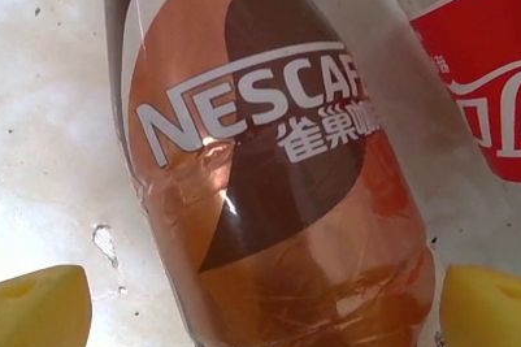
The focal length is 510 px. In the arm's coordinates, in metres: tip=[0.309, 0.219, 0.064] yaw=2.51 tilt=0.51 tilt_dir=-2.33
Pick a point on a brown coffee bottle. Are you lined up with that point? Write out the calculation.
Brown coffee bottle: at (252, 172)
Where the gripper would land: (267, 291)
Error right in the image ≈ -0.002 m
Error up in the image ≈ 0.022 m
Image right, in the arm's axes = (cos(yaw), sin(yaw)) = (cos(2.51), sin(2.51)) = (-0.807, 0.590)
Image up, in the arm's axes = (-sin(yaw), cos(yaw)) = (-0.590, -0.807)
Move = error right × image right + error up × image up = -0.002 × (-0.807, 0.590) + 0.022 × (-0.590, -0.807) = (-0.011, -0.019) m
New position = tip + move = (0.309, 0.219) + (-0.011, -0.019) = (0.298, 0.200) m
Distance to move = √((-0.011)² + (-0.019)²) = 0.022 m
Lined up (within 0.02 m)? 0.022 ≥ 0.02, so no
